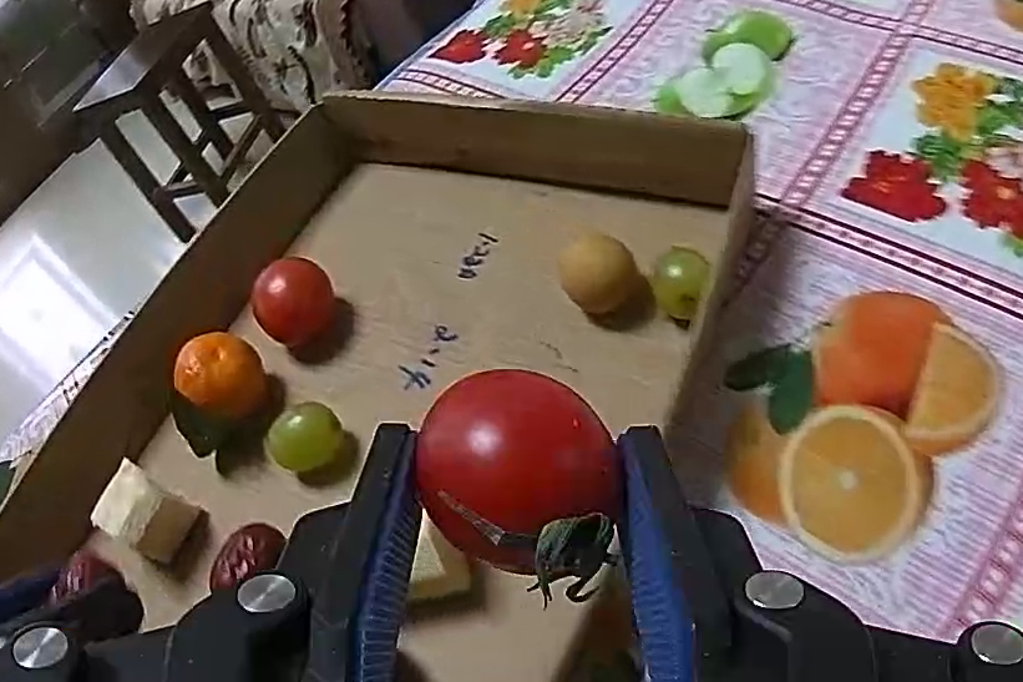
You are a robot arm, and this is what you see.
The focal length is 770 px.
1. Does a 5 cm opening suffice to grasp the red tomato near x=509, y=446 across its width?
Yes.
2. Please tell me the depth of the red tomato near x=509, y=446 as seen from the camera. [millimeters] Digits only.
106
